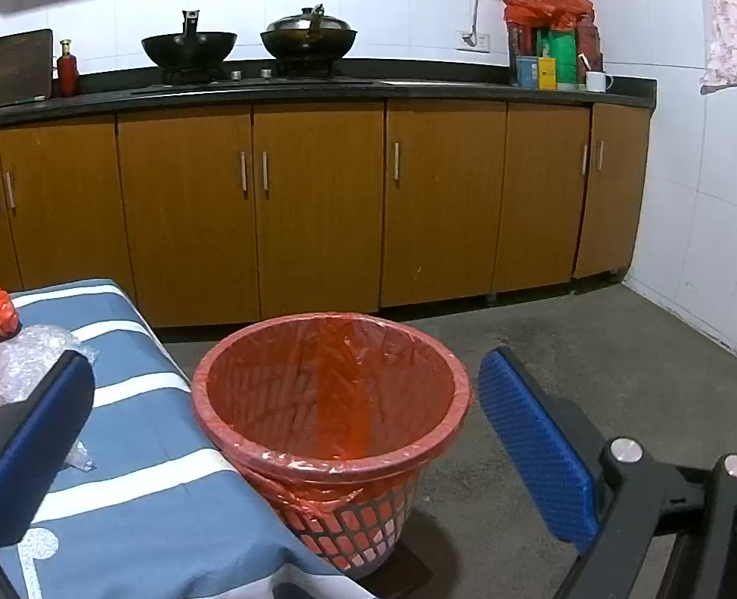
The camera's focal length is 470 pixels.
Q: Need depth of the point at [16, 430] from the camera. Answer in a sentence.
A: In camera coordinates, the point at [16, 430] has a depth of 6.6 centimeters.
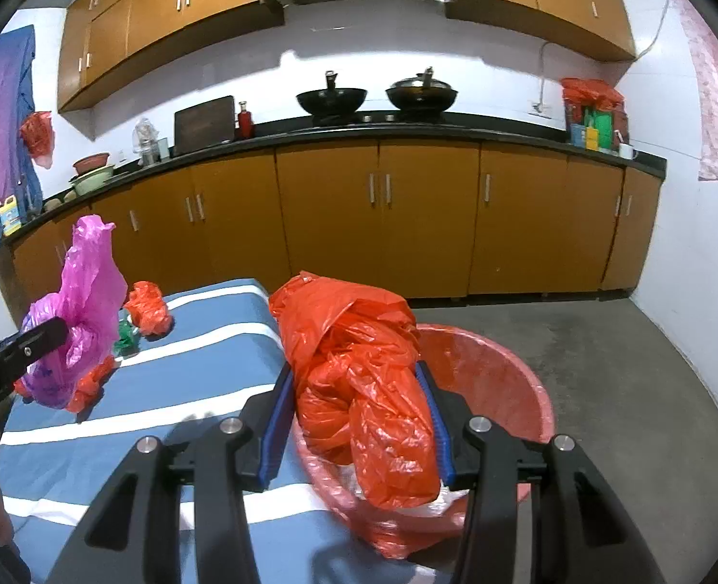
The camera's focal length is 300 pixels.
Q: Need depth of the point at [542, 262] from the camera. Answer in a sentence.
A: In camera coordinates, the point at [542, 262] has a depth of 112.0 centimeters.
